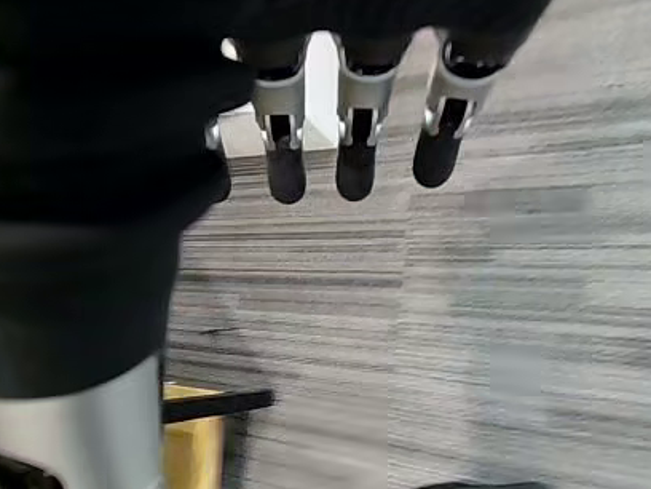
- depth from camera for the spot at (315, 162)
Measure in cm.
- about 74.3 centimetres
- Say the depth of the spot at (559, 59). Measure in cm.
- about 64.2 centimetres
- Estimate the camera's range to the spot at (300, 26). Measure in cm.
- about 7.9 centimetres
- What depth would a depth sensor at the camera report for the spot at (152, 306)? Measure in cm.
- about 6.3 centimetres
- which one closer to camera, the spot at (473, 10) or the spot at (503, 379)?
- the spot at (473, 10)
- Depth estimate for the spot at (587, 67), please. Measure in cm.
- about 62.8 centimetres
